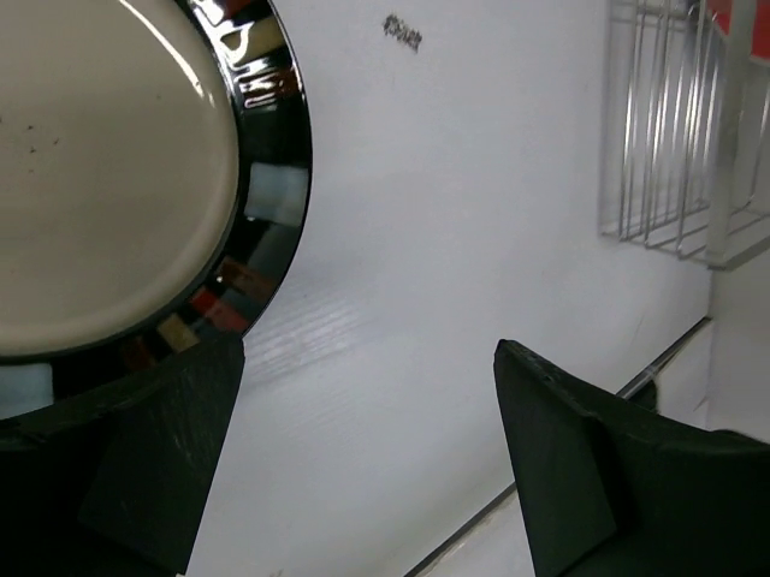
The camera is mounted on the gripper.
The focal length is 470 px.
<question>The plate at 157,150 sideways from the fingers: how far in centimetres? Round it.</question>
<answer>9 left</answer>
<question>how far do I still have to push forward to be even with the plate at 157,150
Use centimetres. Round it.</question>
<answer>9</answer>
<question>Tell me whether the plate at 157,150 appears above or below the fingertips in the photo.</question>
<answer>above</answer>
